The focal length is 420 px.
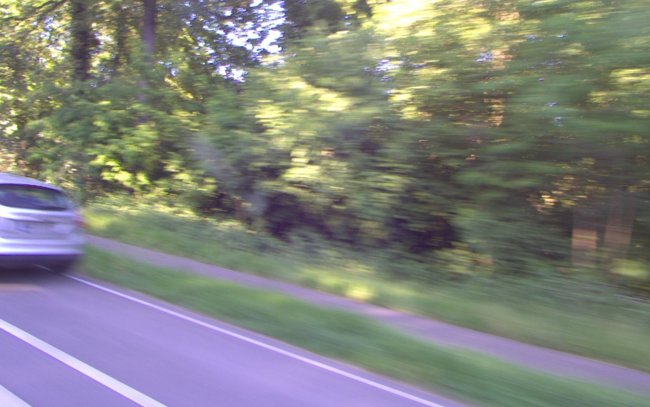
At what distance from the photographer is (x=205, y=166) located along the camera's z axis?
1232 cm

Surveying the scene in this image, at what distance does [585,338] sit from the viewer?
23.2 feet

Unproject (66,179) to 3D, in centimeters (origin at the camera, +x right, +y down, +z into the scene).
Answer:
(-1297, -116, 2054)

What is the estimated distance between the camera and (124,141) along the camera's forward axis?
14541 millimetres

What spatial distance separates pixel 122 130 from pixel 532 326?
14116 millimetres

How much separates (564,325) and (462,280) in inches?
138

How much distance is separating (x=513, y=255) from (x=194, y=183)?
9.77m

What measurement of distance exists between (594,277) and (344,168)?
570 cm

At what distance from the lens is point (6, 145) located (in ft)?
69.1

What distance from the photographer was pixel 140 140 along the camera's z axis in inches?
560

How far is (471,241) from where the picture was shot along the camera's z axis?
9.21 m

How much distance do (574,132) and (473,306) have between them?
11.1ft

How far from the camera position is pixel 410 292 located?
30.2 ft

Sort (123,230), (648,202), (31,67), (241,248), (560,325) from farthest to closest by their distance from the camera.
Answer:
(31,67), (123,230), (241,248), (648,202), (560,325)

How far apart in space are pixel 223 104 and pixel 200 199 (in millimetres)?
3503

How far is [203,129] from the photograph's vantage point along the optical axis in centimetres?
1534

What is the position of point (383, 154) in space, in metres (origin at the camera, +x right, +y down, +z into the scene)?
(1.32, -1.06, 9.63)

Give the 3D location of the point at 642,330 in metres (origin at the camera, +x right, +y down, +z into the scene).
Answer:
(5.11, 1.96, 7.04)

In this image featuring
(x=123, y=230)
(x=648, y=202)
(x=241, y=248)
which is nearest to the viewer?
(x=648, y=202)

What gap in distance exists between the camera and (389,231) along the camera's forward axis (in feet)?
35.7

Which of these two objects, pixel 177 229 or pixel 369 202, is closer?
pixel 369 202

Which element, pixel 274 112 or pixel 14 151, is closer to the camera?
pixel 274 112

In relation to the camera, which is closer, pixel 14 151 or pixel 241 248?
pixel 241 248
